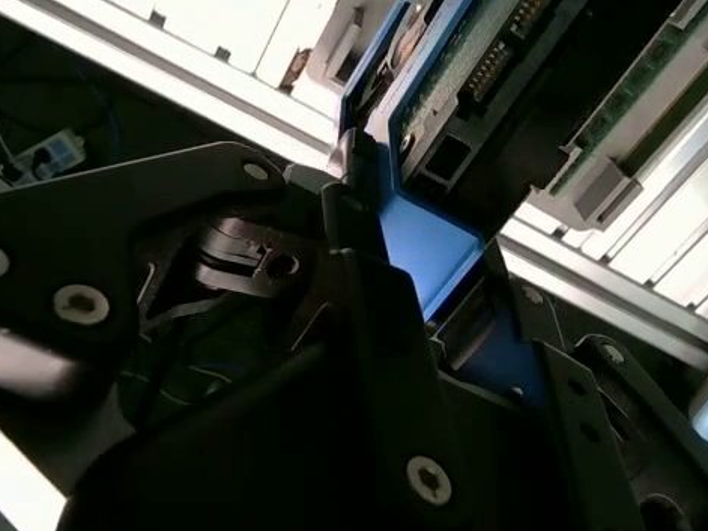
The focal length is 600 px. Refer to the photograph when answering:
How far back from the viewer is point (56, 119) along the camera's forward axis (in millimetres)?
1210

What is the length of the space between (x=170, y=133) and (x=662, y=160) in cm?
106.5

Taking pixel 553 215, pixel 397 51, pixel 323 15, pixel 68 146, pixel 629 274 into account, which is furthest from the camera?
pixel 68 146

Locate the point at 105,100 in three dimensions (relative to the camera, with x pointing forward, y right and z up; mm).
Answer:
(1191, -507, 338)

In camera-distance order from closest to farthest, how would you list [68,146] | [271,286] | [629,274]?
[271,286] → [629,274] → [68,146]

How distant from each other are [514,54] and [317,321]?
0.223 ft

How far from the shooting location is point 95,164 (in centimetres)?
126.4

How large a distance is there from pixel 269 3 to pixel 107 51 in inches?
3.84

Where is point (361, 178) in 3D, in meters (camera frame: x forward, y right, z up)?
(0.139, 0.002, 0.021)

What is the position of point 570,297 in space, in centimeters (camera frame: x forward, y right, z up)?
(41.8, 15.2, -2.2)

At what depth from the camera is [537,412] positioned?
0.10m

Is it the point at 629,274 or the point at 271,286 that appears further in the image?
the point at 629,274

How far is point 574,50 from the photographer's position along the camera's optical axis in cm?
11.2

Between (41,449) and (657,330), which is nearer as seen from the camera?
(41,449)

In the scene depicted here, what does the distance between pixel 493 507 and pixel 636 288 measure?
38.1cm

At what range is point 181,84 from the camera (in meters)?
0.34

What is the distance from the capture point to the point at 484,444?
87 millimetres

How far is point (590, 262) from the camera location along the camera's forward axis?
40.3 centimetres

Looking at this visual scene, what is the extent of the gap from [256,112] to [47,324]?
0.30m

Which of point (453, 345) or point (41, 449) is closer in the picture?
point (41, 449)

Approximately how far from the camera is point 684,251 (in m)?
0.40

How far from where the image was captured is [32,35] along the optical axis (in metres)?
1.12

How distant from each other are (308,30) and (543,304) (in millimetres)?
249
